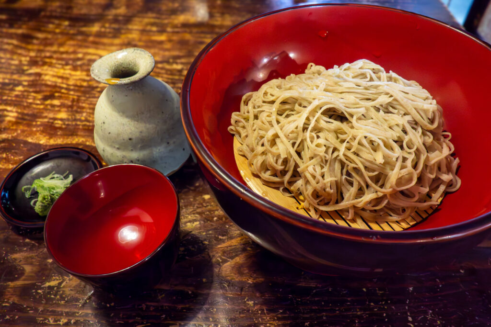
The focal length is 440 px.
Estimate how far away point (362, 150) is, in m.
0.289
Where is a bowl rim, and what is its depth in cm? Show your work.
Pixel: (142, 260)
Endpoints: (63, 269), (176, 191)
Size in pixels = √((176 - 63)² + (269 - 191)²) = 137 px
True size ≈ 8.3 cm
Distance from the camera = focal length · true size / size in pixels = 440 · 8.3 / 137 = 26.7 cm
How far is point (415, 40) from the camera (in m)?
0.344
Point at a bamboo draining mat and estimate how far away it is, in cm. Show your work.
Pixel: (325, 215)
Endpoints: (242, 178), (413, 225)
Size in pixels = √((413 - 242)² + (225 - 178)²) = 177 px
True size ≈ 11.9 cm
Distance from the camera = focal length · true size / size in pixels = 440 · 11.9 / 177 = 29.6 cm
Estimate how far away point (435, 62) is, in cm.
33.9
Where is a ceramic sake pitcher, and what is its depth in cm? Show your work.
Pixel: (137, 114)
Endpoints: (113, 52), (165, 174)
Size in pixels = √((165 - 113)² + (174 - 52)²) = 133 px
True size ≈ 10.2 cm
Distance from the camera = focal length · true size / size in pixels = 440 · 10.2 / 133 = 33.7 cm
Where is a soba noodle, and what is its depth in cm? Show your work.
Pixel: (348, 141)
Endpoints: (232, 116), (456, 165)
Size in pixels = √((456 - 232)² + (165 - 116)²) = 229 px
True size ≈ 15.6 cm
Distance from the camera = focal length · true size / size in pixels = 440 · 15.6 / 229 = 30.0 cm
